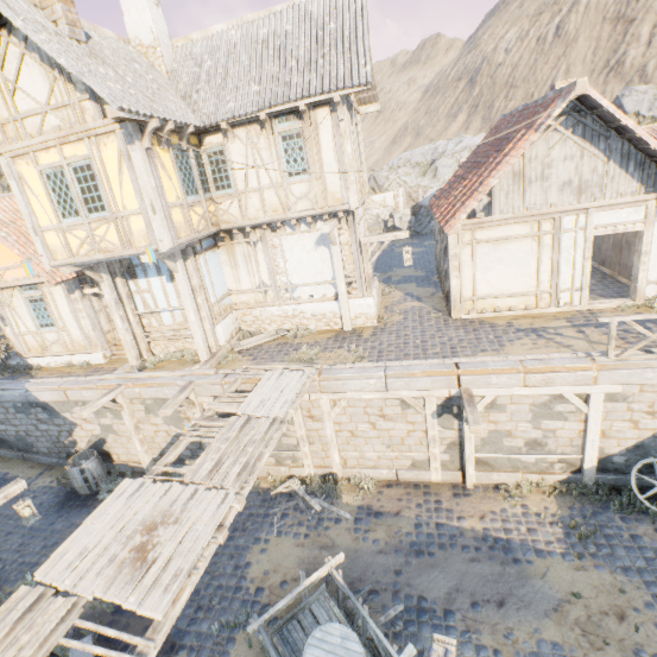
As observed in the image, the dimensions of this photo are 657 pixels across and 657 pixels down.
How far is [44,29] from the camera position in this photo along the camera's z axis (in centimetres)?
780

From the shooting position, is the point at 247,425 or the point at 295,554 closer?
the point at 247,425

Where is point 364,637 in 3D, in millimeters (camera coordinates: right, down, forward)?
(583, 5225, 6612)

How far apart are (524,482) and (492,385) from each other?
2.90m

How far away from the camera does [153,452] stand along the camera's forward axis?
12563 mm

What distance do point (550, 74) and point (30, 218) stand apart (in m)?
62.9

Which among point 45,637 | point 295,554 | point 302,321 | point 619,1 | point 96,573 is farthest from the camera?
point 619,1

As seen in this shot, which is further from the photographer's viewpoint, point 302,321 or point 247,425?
point 302,321

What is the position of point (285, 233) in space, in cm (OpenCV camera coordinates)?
(-145, -318, 1254)

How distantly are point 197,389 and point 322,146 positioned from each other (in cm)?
791

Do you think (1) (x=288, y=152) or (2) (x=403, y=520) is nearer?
(2) (x=403, y=520)

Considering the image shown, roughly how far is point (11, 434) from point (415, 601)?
14757 millimetres

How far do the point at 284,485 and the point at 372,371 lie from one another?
14.4 ft

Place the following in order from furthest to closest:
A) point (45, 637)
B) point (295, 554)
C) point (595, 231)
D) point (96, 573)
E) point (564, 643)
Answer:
point (595, 231), point (295, 554), point (564, 643), point (96, 573), point (45, 637)

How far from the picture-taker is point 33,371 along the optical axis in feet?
44.7

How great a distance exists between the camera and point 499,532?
30.0ft

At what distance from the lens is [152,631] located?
15.6ft

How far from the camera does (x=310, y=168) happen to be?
11.1 metres

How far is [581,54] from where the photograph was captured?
49.0 m

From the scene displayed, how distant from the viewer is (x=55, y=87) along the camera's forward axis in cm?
835

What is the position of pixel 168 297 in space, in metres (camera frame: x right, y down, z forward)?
(-5.45, -1.05, 12.56)

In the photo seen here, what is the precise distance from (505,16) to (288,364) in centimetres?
9305

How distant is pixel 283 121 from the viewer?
10709mm
